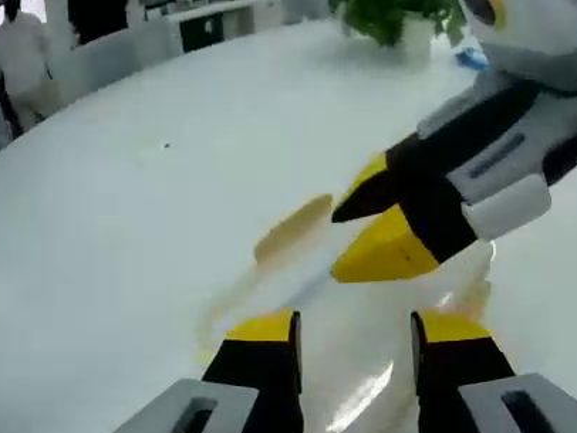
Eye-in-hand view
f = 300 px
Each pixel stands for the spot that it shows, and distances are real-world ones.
The direct distance between pixel (523, 290) and pixel (402, 264) works out to 170mm.
Pixel (336, 410) is at a depth of 167mm.
From the lens, pixel (486, 341) is about 73mm away.
Along the camera's viewing axis, pixel (483, 261) is 220mm out.
The straight-line distance between pixel (336, 410) and pixel (570, 4) is 237mm.
Pixel (402, 264) sits 116mm from the camera.
The depth at pixel (570, 4) is 43mm.
